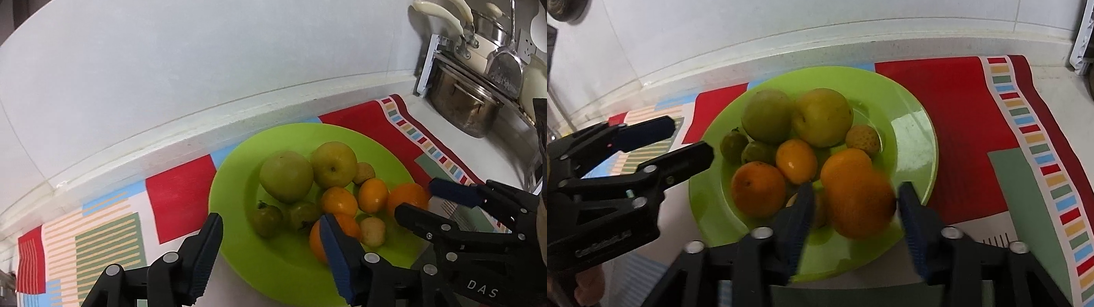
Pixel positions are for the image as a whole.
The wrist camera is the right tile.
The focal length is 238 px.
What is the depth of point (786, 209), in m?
0.093
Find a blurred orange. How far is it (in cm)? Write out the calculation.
Pixel: (859, 201)
Edges: (827, 206), (895, 196)
Span in pixels = √((895 - 827)² + (206 - 196)²) = 69 px
True span ≈ 3.1 cm
Depth = focal length × true span / span in pixels = 238 × 3.1 / 69 = 10.7 cm
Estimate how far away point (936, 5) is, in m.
0.238
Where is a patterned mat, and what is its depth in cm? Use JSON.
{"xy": [968, 105], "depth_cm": 22.1}
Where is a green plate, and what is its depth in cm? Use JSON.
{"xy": [914, 128], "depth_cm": 18.9}
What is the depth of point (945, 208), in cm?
15.6
